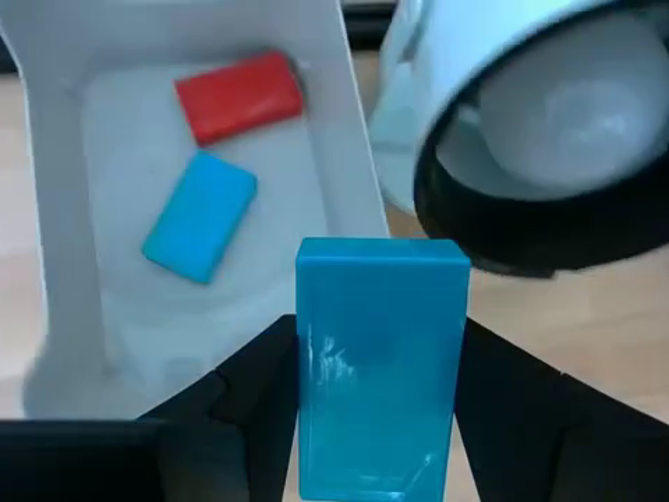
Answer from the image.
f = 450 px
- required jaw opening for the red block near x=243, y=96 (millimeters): 36
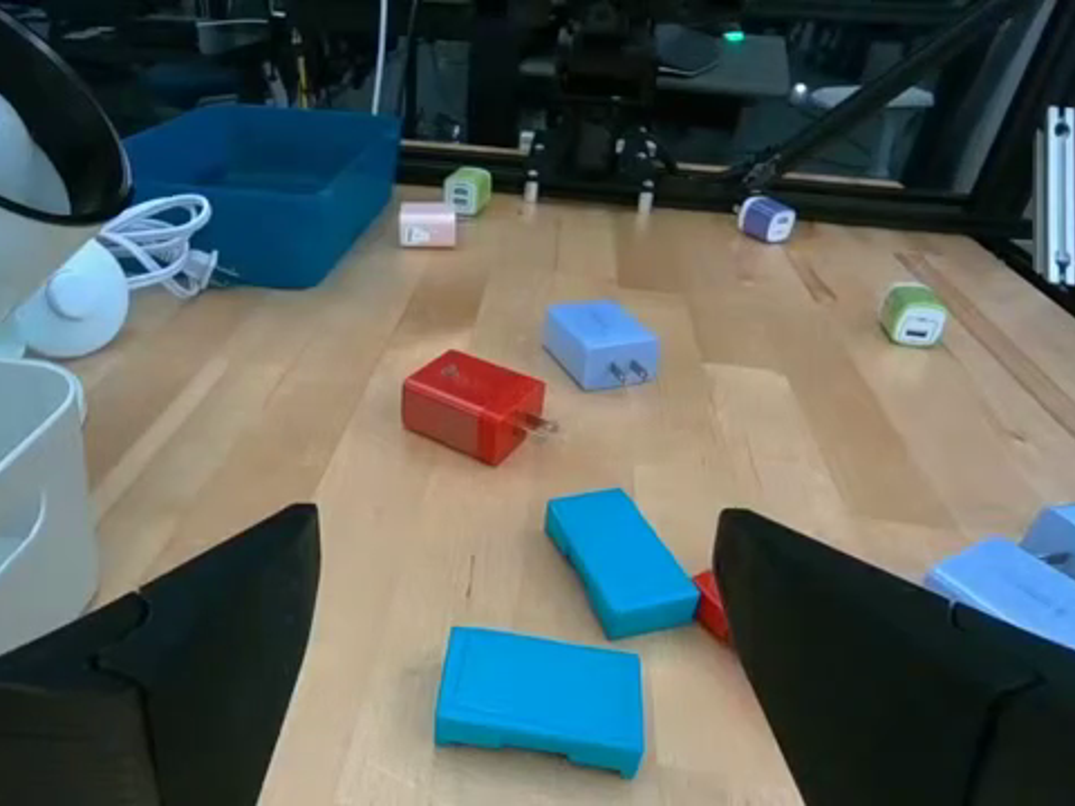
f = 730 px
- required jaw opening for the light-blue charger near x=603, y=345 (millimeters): 63
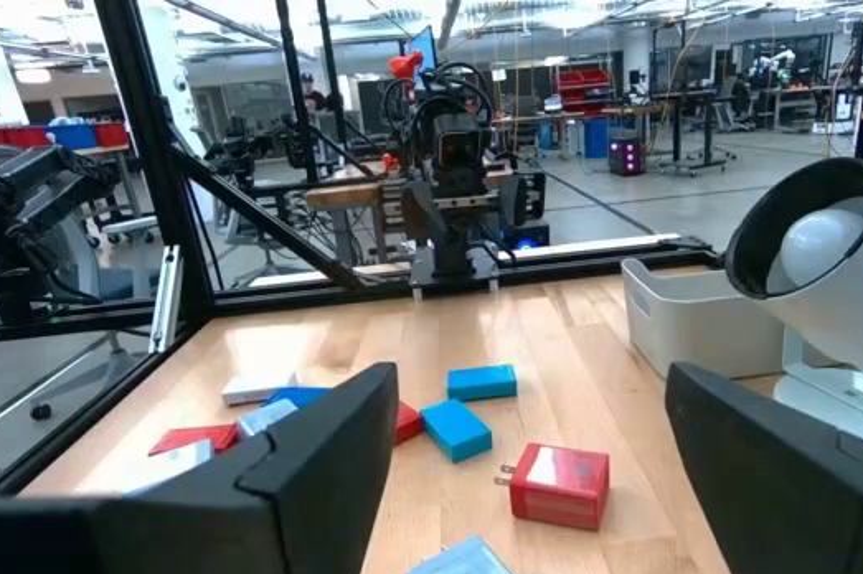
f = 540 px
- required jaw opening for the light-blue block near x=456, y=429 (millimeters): 36
